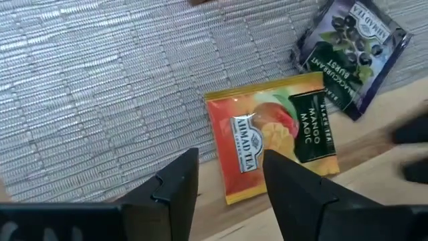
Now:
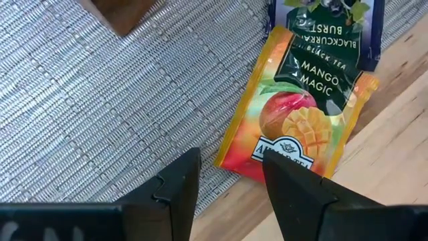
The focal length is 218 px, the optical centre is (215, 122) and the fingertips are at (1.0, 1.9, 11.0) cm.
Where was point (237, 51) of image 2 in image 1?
[272, 49]
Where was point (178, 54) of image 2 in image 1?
[229, 33]
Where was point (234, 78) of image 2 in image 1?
[264, 68]
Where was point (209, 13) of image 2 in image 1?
[262, 14]
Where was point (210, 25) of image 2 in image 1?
[260, 23]
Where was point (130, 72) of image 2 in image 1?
[188, 31]
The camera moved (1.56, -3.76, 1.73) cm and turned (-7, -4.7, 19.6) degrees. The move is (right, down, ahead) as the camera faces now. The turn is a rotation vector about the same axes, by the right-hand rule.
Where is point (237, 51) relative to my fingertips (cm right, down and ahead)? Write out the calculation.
In image 1: (272, 49)
Lens distortion: small
With the camera's turn undone = (272, 49) rotated by (7, 4.7, -19.6) degrees = (260, -3)
Parallax in y = -3 - 51 = -54 px
Pixels from centre = -3 - 122 = -125 px
Depth = (focal length * move down - pixels from centre * move ahead) / parallax = (218 * (-3.76) - (-125) * 1.73) / (-54) = (-819.68 - (-216.25)) / (-54) = -603.43 / (-54) = 11.2 cm
Right of the camera = (x - centre x) * depth / focal length = (237 - 215) * 11.2 / 218 = 1.1 cm
Down from the camera = (y - centre y) * depth / focal length = (51 - 122) * 11.2 / 218 = -3.6 cm
From the fingertips = (right, down, depth) - fingertips = (1.1, -3.6, 11.2) - (1.0, 1.9, 11.0) = (0.1, -5.5, 0.2) cm
Is that point where the fingertips would close? no
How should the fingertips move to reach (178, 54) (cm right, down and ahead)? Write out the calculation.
In image 1: (229, 33)
Lens distortion: small
With the camera's turn undone = (229, 33) rotated by (7, 4.7, -19.6) degrees = (211, -2)
Parallax in y = -2 - 54 = -56 px
Pixels from centre = -2 - 122 = -124 px
Depth = (focal length * move down - pixels from centre * move ahead) / parallax = (218 * (-3.76) - (-124) * 1.73) / (-56) = (-819.68 - (-214.52)) / (-56) = -605.16 / (-56) = 10.8 cm
Right of the camera = (x - centre x) * depth / focal length = (178 - 215) * 10.8 / 218 = -1.8 cm
Down from the camera = (y - centre y) * depth / focal length = (54 - 122) * 10.8 / 218 = -3.4 cm
From the fingertips = (right, down, depth) - fingertips = (-1.8, -3.4, 10.8) - (1.0, 1.9, 11.0) = (-2.8, -5.3, -0.2) cm
Is that point where the fingertips would close? no
